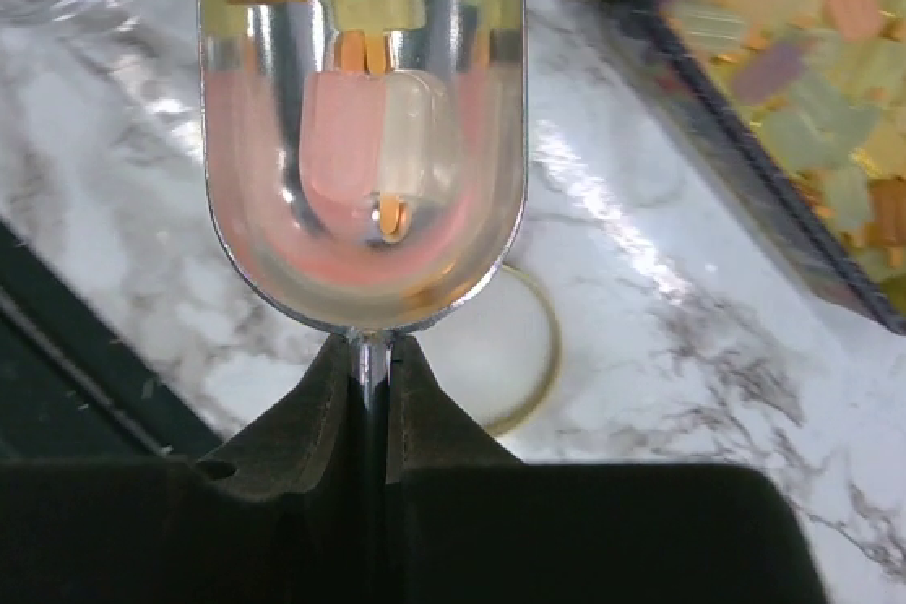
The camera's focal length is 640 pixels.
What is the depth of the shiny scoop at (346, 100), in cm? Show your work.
True size ≈ 5.9 cm
Opposite edges: (204, 103), (524, 97)
Apparent size = √((524 − 204)² + (103 − 97)²) = 320 px
Distance from the camera = focal length × true size ÷ apparent size = 640 × 5.9 ÷ 320 = 11.8 cm
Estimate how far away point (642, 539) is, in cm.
3.2
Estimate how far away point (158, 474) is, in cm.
3.4
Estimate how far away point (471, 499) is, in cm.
3.3
